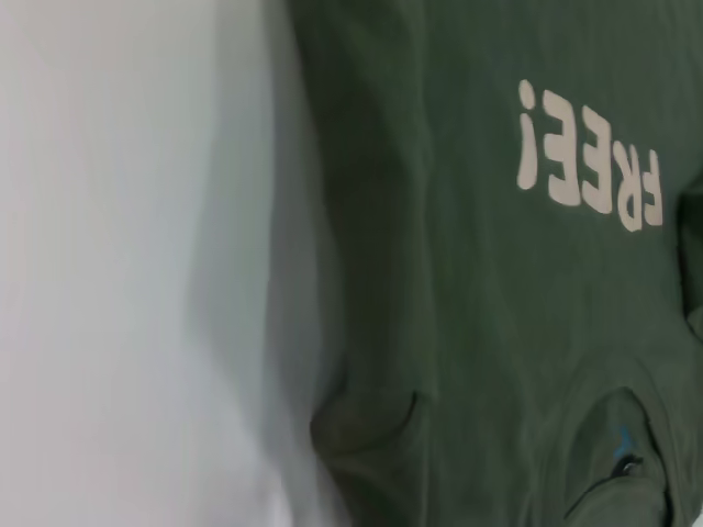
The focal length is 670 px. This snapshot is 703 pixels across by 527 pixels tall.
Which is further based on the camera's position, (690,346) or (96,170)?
(690,346)

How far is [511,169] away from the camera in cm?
28.5

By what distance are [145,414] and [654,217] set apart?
13.49 inches

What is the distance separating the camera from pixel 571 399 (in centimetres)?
31.2

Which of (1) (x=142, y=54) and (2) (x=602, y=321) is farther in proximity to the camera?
(2) (x=602, y=321)

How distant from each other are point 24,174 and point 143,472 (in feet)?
0.24

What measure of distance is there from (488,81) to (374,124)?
0.11m

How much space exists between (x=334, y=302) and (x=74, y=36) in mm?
102

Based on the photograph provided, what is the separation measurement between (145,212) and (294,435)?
7.7 centimetres

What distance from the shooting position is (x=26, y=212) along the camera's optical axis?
0.473ft

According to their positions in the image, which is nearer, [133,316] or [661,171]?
[133,316]

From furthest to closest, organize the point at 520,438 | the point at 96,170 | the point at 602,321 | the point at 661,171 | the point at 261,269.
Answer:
1. the point at 661,171
2. the point at 602,321
3. the point at 520,438
4. the point at 261,269
5. the point at 96,170

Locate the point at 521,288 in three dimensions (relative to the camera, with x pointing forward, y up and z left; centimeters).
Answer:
(28.4, -0.9, -7.5)

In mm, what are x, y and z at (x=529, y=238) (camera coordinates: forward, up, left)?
(293, 13, -81)

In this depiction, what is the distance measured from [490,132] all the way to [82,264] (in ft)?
0.59

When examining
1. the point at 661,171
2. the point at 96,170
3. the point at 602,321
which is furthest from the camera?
the point at 661,171

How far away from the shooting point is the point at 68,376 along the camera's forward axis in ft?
0.49

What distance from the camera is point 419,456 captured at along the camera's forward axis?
18.8 centimetres

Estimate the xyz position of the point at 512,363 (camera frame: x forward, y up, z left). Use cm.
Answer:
(27.3, -3.9, -6.9)

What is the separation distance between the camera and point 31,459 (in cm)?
14.2

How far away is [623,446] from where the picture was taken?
351 millimetres

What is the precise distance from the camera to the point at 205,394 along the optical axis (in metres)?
0.17

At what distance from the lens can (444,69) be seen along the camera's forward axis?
254 mm
